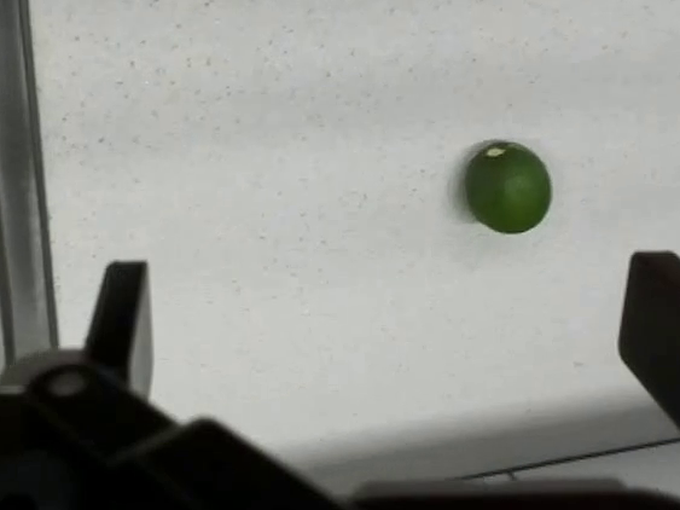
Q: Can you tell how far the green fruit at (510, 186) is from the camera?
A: approx. 61.3 cm
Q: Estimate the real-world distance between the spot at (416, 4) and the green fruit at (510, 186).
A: approx. 14.0 cm
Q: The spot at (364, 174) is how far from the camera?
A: approx. 61.6 cm
